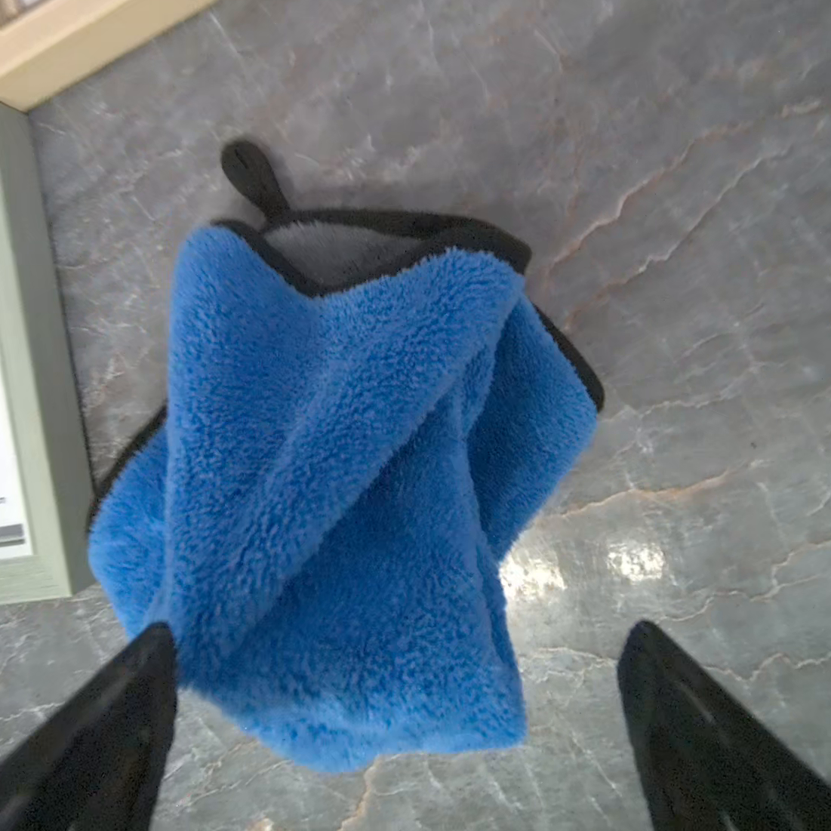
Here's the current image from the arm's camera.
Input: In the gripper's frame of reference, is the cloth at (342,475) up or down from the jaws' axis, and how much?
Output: 21 mm up
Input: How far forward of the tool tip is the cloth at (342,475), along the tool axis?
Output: Roughly 26 mm
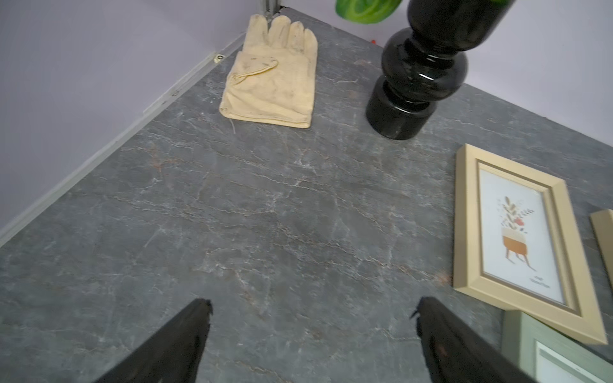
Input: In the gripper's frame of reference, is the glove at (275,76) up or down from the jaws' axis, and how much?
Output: 84 mm up
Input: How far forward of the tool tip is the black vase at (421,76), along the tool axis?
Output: Roughly 206 mm
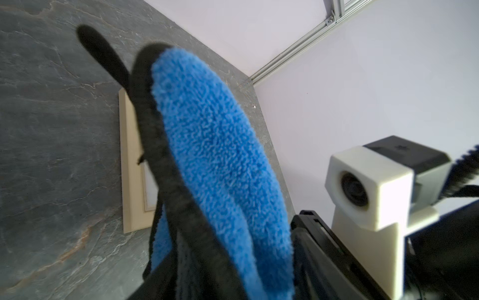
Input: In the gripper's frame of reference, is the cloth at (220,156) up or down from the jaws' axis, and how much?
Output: 57 mm up
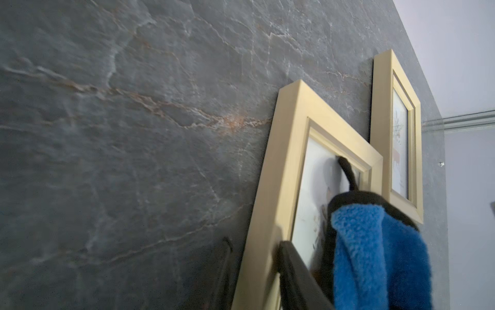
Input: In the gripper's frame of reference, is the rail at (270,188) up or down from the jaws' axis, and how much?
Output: 23 mm up
